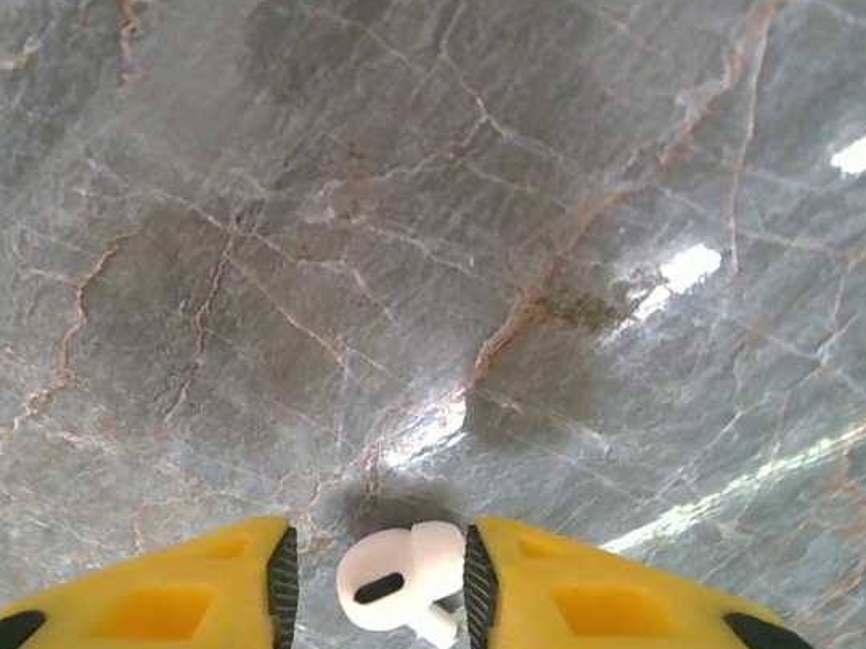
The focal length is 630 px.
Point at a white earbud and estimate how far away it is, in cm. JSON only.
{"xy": [392, 577], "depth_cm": 10.7}
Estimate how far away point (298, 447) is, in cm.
10.7
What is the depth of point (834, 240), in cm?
7.9
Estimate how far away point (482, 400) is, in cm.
9.8
